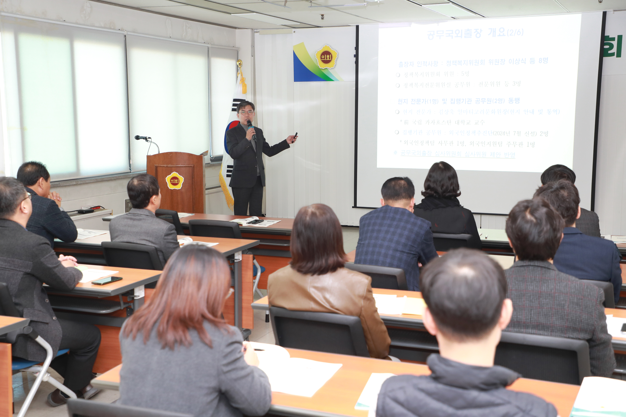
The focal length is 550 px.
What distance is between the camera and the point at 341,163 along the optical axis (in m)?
7.28

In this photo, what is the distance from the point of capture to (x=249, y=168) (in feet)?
19.8

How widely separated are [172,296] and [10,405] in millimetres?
1374

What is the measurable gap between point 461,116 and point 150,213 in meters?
4.30

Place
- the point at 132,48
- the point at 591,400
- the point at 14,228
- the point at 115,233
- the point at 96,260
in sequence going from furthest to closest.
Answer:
the point at 132,48, the point at 96,260, the point at 115,233, the point at 14,228, the point at 591,400

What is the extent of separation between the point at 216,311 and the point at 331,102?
6.08 meters

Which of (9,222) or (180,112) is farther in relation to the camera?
(180,112)

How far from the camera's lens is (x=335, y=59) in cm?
711

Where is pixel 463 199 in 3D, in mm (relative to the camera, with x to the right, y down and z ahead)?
(1813, -107, 6633)

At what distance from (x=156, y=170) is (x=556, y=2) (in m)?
4.21

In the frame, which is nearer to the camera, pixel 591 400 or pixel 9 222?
pixel 591 400

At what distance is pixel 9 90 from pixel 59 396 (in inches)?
114

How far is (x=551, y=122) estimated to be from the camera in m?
6.04

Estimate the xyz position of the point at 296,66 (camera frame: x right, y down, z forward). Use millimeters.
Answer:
(-214, -1887, 7328)

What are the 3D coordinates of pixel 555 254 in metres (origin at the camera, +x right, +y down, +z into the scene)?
(0.93, 0.18, 2.11)

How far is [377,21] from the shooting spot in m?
6.61

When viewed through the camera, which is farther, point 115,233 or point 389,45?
point 389,45

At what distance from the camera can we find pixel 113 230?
128 inches

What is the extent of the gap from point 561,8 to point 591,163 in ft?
5.48

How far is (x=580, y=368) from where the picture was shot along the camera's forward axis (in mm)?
1604

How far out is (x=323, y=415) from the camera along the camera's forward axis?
1.42 metres

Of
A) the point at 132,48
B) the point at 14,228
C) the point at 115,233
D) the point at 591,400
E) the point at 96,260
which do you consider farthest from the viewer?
the point at 132,48

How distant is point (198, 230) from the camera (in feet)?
13.6
